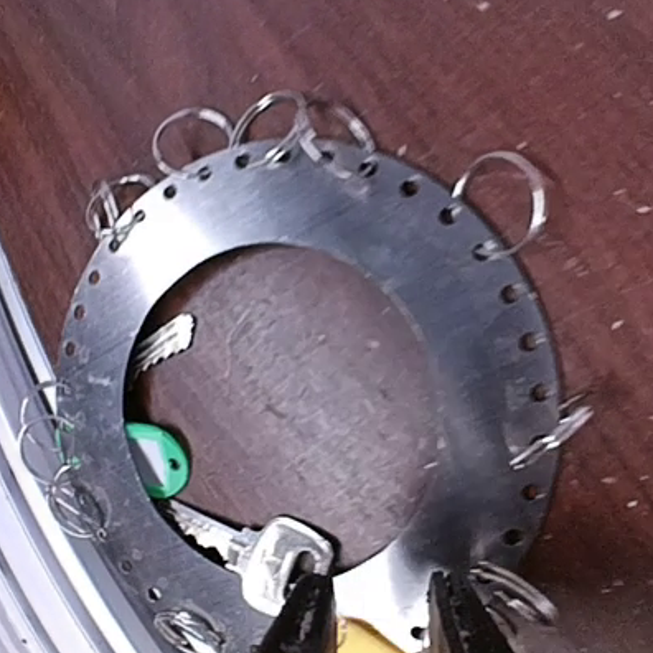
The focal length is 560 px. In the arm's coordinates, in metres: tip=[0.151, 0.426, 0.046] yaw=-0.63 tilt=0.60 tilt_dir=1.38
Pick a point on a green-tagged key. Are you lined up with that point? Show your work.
Green-tagged key: at (164, 465)
Where the gripper would land, going straight down: (417, 548)
Offset right in the image ≈ -0.070 m
Offset up in the image ≈ 0.017 m
Image right, in the arm's axes = (cos(yaw), sin(yaw)) = (cos(-0.63), sin(-0.63)) = (0.808, -0.589)
Image up, in the arm's axes = (-sin(yaw), cos(yaw)) = (0.589, 0.808)
Move = offset right × image right + offset up × image up = -0.070 × (0.808, -0.589) + 0.017 × (0.589, 0.808) = (-0.047, 0.055) m
Target = tip + move = (0.151, 0.426) + (-0.047, 0.055) = (0.104, 0.481) m
Length of the move = √((-0.047)² + 0.055²) = 0.072 m
Lined up (within 0.02 m)? 0.072 ≥ 0.02, so no
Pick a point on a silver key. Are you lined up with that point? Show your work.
Silver key: at (172, 338)
Where the gripper would land, going straight down: (417, 548)
Offset right in the image ≈ -0.066 m
Offset up in the image ≈ 0.052 m
Image right, in the arm's axes = (cos(yaw), sin(yaw)) = (cos(-0.63), sin(-0.63)) = (0.808, -0.589)
Image up, in the arm's axes = (-sin(yaw), cos(yaw)) = (0.589, 0.808)
Move = offset right × image right + offset up × image up = -0.066 × (0.808, -0.589) + 0.052 × (0.589, 0.808) = (-0.023, 0.081) m
Target = tip + move = (0.151, 0.426) + (-0.023, 0.081) = (0.128, 0.507) m
Length of the move = √((-0.023)² + 0.081²) = 0.084 m
Lined up (within 0.02 m)? 0.084 ≥ 0.02, so no
